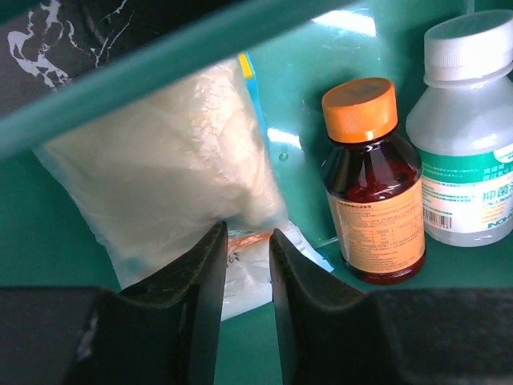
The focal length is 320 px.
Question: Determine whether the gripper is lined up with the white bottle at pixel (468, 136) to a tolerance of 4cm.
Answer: No.

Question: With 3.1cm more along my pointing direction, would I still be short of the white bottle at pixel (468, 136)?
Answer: No.

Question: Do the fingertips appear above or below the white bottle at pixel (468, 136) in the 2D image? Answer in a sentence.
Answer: The fingertips appear below the white bottle at pixel (468, 136) in the 2D image.

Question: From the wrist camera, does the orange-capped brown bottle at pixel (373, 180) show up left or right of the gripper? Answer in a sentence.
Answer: From the hand's current position, the orange-capped brown bottle at pixel (373, 180) is to the right.

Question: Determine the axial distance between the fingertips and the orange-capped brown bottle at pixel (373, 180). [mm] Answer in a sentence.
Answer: Measured along the approach axis, the fingertips are short of the orange-capped brown bottle at pixel (373, 180) by 8mm.

